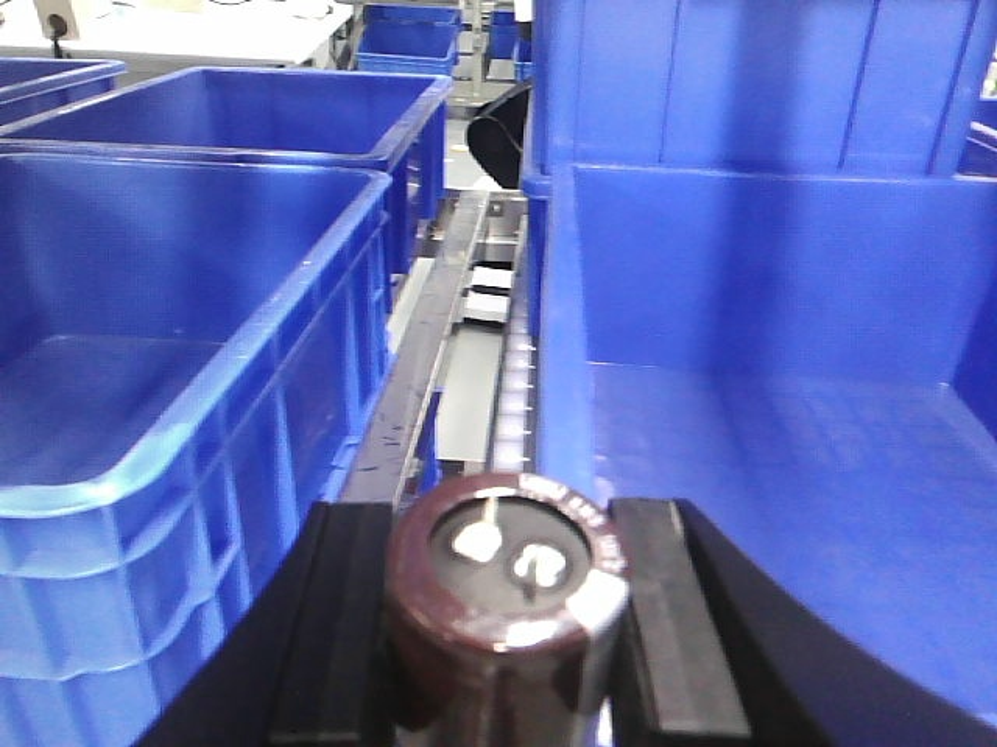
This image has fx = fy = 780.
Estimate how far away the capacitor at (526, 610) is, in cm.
8.6
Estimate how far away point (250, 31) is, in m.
1.834
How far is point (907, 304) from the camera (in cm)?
58.1
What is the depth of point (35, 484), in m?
0.499
